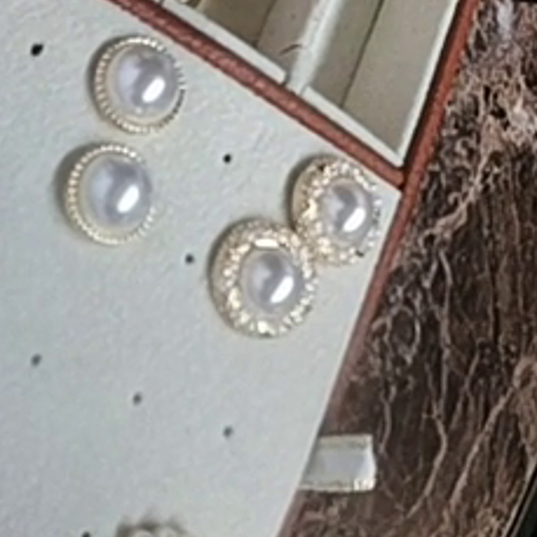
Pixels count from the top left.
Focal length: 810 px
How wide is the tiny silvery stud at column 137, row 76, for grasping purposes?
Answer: 1.0 centimeters
